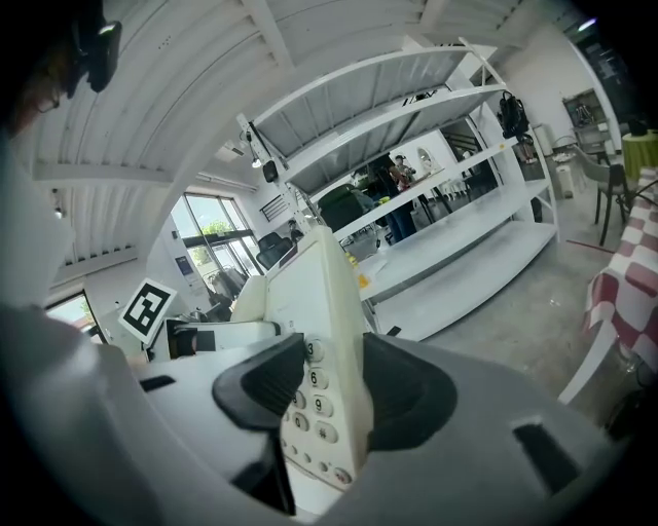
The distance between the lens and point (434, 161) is 3.0 metres.
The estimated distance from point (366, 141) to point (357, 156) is 0.2 metres.
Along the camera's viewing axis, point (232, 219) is 5.9 metres out.
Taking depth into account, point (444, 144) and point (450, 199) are 1.3 metres apart.
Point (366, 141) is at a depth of 0.9 metres.
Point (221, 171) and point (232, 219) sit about 2.0 metres from each other.
